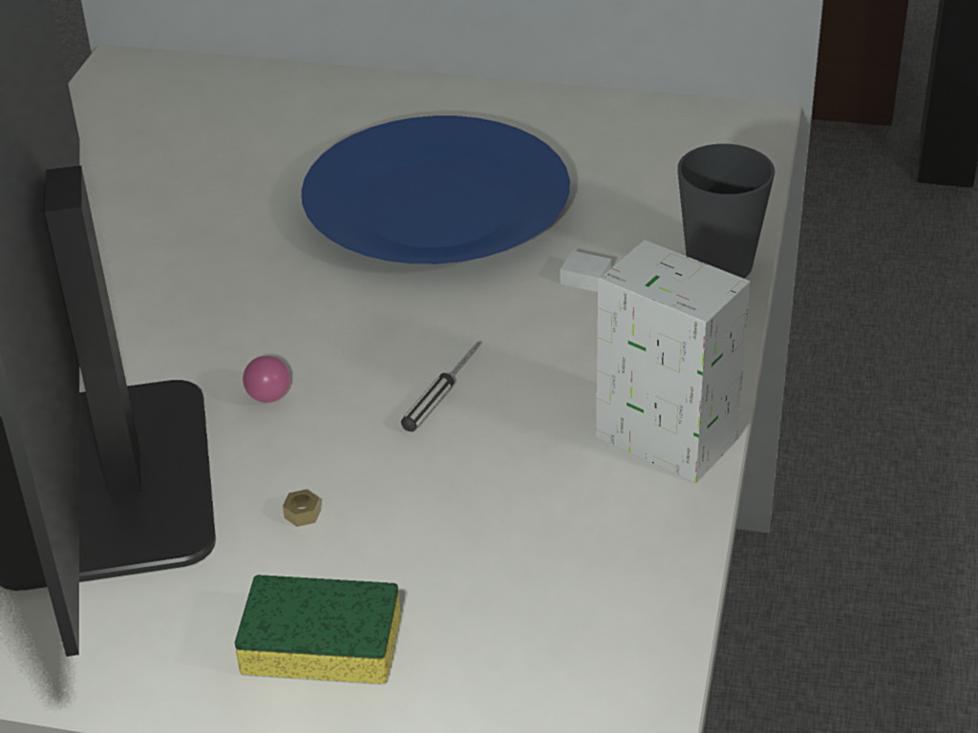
Input: Need depth of the block at pixel 584,270 from the camera. I need it in centimeters. Roughly is fine. Just the number.
Output: 159
Input: Need depth of the monitor at pixel 44,351 from the camera. I need it in centimeters. Roughly is fine. Just the number.
Output: 112
Input: Need depth of the sponge at pixel 318,629 from the camera. I need it in centimeters. Roughly is fine. Just the number.
Output: 124
